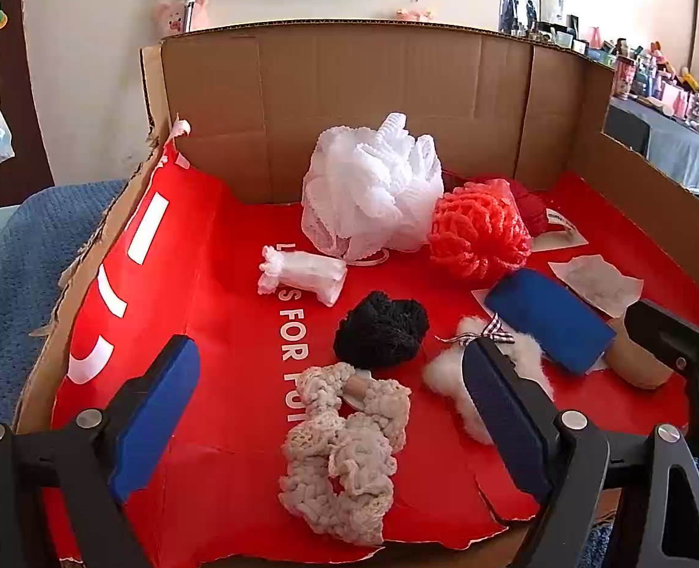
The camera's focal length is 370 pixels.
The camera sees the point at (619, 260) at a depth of twenty-four centimetres.
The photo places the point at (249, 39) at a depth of twenty centimetres.
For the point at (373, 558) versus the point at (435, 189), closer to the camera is the point at (373, 558).
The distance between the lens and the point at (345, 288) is twenty-one centimetres.
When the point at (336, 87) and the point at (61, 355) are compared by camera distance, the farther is the point at (336, 87).
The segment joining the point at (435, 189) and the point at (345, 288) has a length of eight centimetres.
